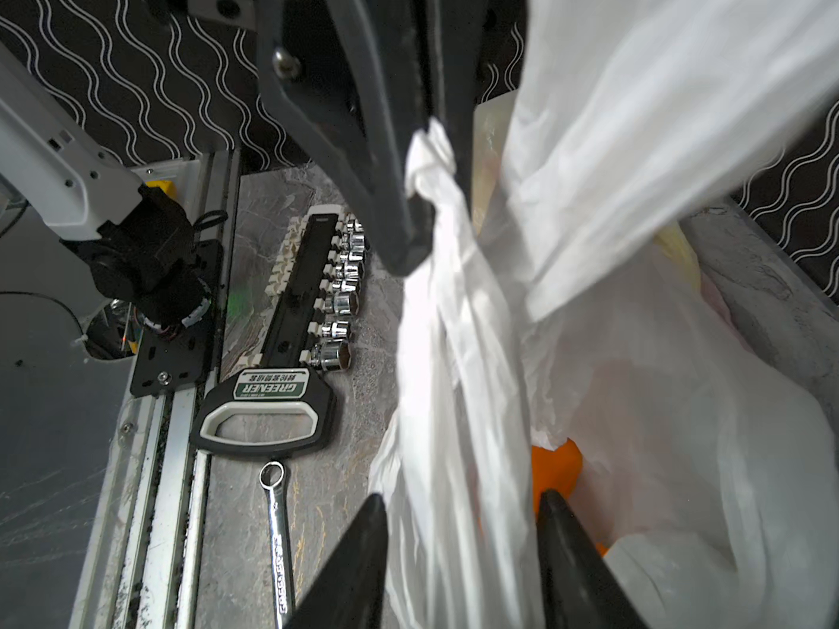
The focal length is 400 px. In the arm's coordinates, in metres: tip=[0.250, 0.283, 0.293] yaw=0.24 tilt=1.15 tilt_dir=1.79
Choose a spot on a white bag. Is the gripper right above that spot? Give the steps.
White bag: pixel (690, 43)
Spot straight below the gripper: (447, 600)
Gap right in the picture ~ 0.021 m
Gap up in the picture ~ 0.030 m
Picture right, in the arm's axes = (cos(yaw), sin(yaw)) = (cos(0.24), sin(0.24)) = (0.971, 0.238)
Picture up, in the arm's axes = (-sin(yaw), cos(yaw)) = (-0.238, 0.971)
Move = gap right * picture right + gap up * picture up = 0.021 * (0.971, 0.238) + 0.030 * (-0.238, 0.971) = (0.013, 0.034) m
Goal = tip + move = (0.250, 0.283) + (0.013, 0.034) = (0.263, 0.317) m
Distance to move = sqrt(0.013**2 + 0.034**2) = 0.036 m
Lined up (within 0.02 m)? 0.036 >= 0.02, so no
